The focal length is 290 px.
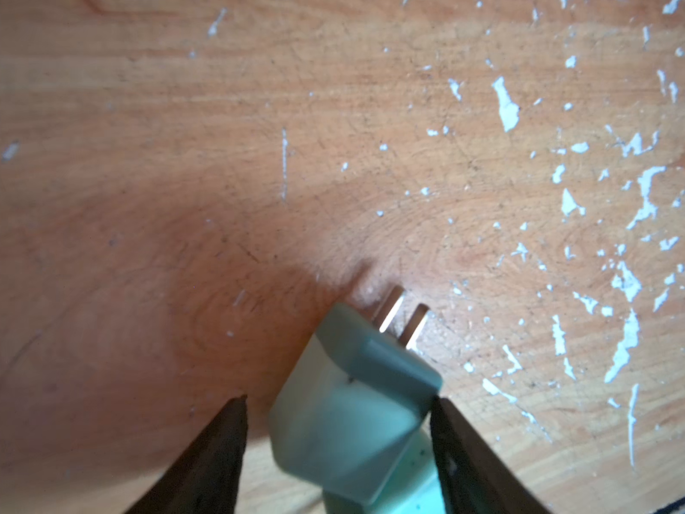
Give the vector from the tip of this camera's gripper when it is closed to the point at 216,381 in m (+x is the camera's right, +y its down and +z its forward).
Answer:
(-0.041, -0.008, 0.003)

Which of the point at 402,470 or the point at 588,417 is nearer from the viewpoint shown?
the point at 402,470

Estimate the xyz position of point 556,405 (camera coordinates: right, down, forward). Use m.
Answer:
(0.108, 0.070, 0.150)

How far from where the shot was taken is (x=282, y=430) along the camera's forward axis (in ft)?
0.28

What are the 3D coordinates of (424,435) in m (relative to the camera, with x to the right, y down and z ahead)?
(0.028, 0.058, 0.102)

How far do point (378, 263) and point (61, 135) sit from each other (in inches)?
4.09

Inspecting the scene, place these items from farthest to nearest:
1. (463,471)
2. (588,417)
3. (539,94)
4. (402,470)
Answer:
(588,417) > (539,94) > (402,470) > (463,471)

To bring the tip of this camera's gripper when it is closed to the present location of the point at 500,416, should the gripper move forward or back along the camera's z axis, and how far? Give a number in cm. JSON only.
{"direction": "forward", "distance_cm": 4.4}

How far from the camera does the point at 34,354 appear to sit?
8.3 cm

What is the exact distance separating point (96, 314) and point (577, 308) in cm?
19.9

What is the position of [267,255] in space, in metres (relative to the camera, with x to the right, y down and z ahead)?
(-0.026, -0.001, 0.098)

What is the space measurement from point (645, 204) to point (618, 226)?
2.0 cm

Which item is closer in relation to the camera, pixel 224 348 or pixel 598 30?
pixel 224 348

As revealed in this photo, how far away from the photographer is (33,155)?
0.08 meters

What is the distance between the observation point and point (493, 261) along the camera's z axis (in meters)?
0.13

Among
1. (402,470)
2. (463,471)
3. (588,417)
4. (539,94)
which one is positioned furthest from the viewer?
(588,417)

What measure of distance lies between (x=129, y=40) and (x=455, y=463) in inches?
5.56

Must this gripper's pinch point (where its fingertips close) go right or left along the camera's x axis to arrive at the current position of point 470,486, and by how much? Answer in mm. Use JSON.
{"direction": "right", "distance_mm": 33}

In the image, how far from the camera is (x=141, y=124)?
0.08 metres

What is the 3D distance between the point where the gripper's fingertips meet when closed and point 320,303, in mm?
34

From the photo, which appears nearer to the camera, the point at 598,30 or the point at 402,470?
the point at 402,470

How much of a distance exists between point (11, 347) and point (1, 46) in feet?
0.25

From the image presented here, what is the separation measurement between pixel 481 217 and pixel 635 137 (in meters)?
0.09

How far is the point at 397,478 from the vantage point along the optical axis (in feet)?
0.31

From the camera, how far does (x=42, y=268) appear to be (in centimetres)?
8.0

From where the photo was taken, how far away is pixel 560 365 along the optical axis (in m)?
0.15

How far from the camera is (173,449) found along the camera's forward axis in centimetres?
9.8
